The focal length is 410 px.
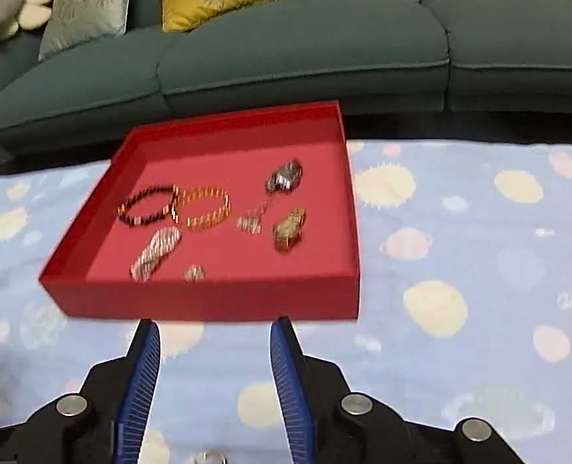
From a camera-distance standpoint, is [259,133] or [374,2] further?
[374,2]

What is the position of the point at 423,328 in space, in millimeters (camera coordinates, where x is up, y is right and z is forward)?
(-64, 94, 258)

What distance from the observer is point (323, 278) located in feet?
0.800

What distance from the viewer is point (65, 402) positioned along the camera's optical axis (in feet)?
0.222

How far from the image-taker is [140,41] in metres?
1.061

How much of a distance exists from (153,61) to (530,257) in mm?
971

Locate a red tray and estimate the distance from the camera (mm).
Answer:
(214,299), 265 mm

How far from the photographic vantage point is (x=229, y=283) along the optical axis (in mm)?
253

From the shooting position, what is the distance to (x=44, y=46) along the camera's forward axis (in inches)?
48.38

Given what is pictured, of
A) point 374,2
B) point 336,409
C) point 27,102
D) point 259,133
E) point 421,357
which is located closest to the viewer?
point 336,409

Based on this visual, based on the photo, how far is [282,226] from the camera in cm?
33.6

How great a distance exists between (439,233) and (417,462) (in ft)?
0.911

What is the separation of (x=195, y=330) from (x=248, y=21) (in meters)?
0.925

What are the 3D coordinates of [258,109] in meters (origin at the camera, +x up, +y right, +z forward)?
(0.294, -0.060, 0.944)

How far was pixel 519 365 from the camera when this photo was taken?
0.727 feet

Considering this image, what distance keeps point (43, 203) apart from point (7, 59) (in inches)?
45.64

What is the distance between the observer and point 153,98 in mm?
961

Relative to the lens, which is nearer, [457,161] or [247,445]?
[247,445]
